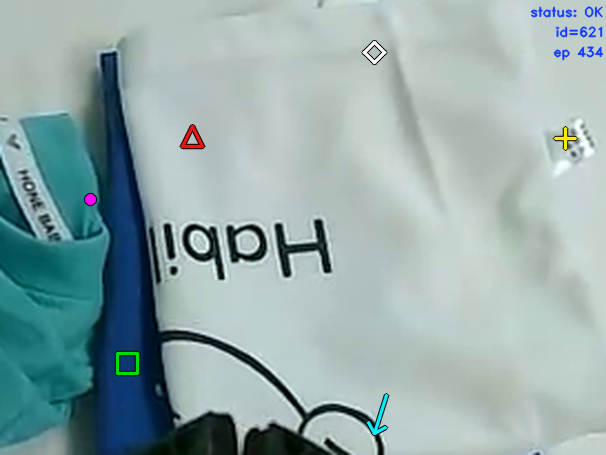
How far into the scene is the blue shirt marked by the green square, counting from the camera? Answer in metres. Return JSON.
{"value_m": 0.308}
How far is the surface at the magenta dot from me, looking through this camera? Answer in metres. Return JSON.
{"value_m": 0.320}
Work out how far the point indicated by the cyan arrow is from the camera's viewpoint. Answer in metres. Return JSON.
{"value_m": 0.302}
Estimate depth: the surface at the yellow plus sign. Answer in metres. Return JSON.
{"value_m": 0.336}
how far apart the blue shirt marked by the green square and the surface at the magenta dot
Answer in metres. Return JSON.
{"value_m": 0.054}
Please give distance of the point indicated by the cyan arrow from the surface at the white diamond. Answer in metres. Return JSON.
{"value_m": 0.129}
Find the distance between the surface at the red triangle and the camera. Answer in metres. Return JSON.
{"value_m": 0.331}
